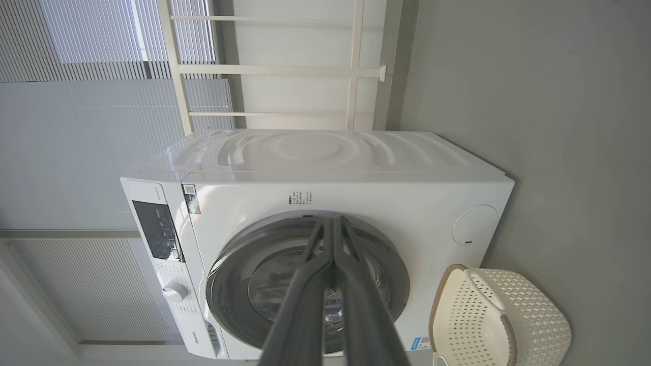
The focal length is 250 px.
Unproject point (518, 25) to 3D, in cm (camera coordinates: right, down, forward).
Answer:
(41.4, -33.7, 51.1)

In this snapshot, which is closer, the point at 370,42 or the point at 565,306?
the point at 565,306

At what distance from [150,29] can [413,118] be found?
1215 millimetres

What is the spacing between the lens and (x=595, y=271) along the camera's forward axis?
0.371 meters

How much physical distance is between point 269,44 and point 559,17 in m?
0.978

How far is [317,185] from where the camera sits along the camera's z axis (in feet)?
1.438

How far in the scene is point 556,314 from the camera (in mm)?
377

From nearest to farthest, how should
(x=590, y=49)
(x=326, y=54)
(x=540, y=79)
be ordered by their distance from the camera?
(x=590, y=49)
(x=540, y=79)
(x=326, y=54)

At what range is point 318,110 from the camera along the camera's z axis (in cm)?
121.2

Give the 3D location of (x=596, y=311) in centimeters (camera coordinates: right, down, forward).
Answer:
(42.9, 20.1, 36.7)

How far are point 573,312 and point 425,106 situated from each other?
759mm

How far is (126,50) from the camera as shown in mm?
1089

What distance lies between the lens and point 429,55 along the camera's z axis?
0.924 meters

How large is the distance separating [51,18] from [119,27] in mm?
316

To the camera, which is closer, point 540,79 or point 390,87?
point 540,79

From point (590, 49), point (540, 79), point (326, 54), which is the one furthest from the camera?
point (326, 54)

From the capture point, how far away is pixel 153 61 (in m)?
1.120

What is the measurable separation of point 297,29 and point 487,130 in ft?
2.871

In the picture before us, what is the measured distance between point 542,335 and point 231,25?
133.7cm

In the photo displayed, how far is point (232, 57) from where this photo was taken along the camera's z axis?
3.572 feet

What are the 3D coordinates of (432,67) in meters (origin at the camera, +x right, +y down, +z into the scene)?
(0.398, -0.426, 0.909)

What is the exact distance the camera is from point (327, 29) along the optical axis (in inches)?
42.44
